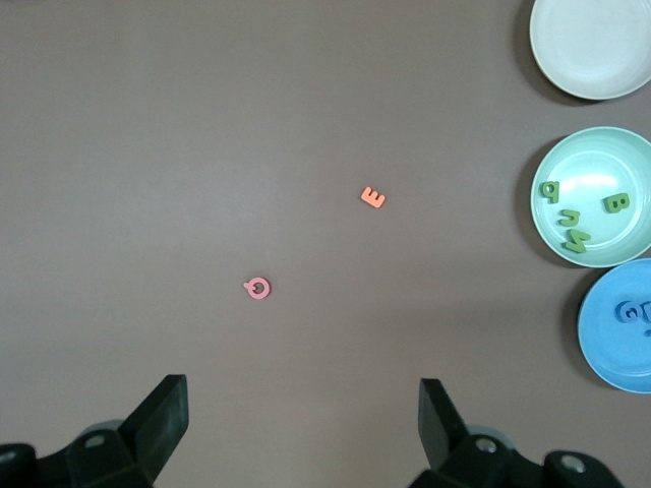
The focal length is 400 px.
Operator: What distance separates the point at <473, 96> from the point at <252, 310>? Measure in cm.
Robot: 45.5cm.
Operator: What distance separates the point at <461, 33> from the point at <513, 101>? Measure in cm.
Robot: 12.4cm.
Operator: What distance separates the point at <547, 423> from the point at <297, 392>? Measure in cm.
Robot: 38.5cm.
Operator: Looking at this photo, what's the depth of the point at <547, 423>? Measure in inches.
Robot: 23.5in.
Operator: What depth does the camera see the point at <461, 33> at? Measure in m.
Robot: 0.567m.
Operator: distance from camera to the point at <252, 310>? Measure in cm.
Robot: 59.8cm.
